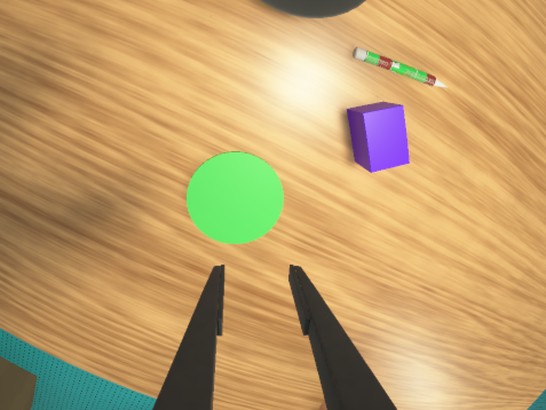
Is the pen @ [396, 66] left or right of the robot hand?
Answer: right
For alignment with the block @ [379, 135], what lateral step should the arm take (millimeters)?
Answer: right by 112 millimeters
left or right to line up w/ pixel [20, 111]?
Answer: left
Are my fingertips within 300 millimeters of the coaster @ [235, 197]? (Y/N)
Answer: Y
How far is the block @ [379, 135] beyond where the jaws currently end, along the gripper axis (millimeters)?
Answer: 161 millimeters
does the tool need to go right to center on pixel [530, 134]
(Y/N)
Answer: Y
